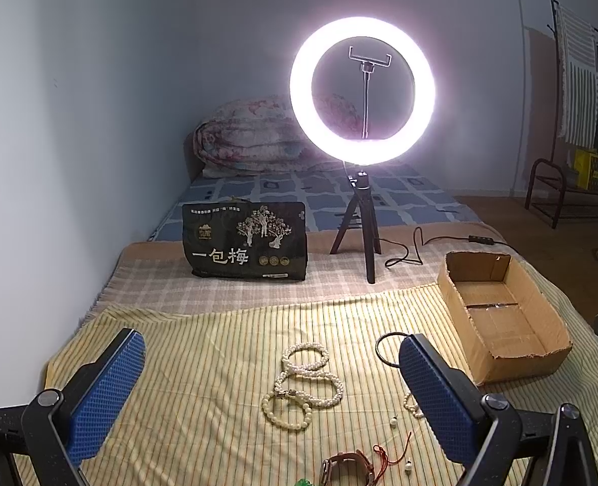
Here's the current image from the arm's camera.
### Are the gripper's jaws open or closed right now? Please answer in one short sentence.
The gripper's jaws are wide open.

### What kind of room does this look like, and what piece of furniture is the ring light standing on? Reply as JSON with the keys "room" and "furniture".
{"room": "bedroom", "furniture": "bed"}

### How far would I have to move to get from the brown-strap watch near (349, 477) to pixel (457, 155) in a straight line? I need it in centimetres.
209.6 cm.

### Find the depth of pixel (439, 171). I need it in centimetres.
193.0 cm.

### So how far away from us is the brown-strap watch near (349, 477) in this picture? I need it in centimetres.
26.1 cm.

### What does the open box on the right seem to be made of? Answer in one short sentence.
It seems to be made of brown cardboard.

